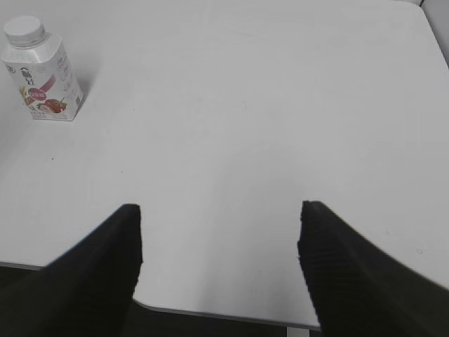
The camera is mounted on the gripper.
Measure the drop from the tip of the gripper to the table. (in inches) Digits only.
9.2
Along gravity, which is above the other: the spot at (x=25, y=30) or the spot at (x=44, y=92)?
spot at (x=25, y=30)
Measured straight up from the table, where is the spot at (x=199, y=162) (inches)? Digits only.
0.0
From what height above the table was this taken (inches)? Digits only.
13.7
